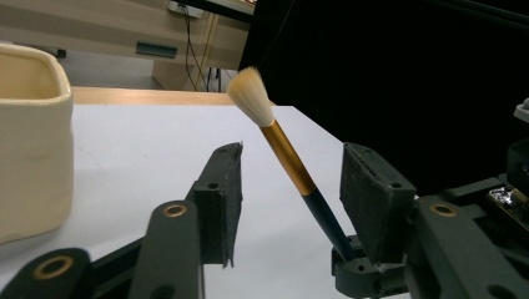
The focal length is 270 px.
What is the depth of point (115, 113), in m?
0.353
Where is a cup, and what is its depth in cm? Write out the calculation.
Position in the image: (35, 89)
Edge pixels: (36, 50), (36, 234)
Size in pixels = 234 - 50 = 184 px
Actual size: about 12.7 cm
Distance from the camera = focal length * actual size / size in pixels = 270 * 12.7 / 184 = 18.6 cm
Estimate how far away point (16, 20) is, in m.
1.012
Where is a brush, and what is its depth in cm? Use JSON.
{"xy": [247, 90], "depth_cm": 8.5}
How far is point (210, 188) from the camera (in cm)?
7.4
